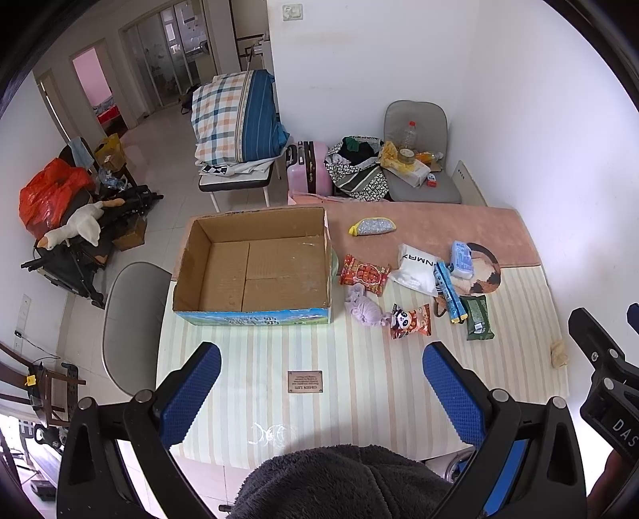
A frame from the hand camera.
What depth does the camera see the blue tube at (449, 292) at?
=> 0.547 m
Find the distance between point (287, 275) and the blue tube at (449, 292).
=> 0.406 m
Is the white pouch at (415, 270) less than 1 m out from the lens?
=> yes
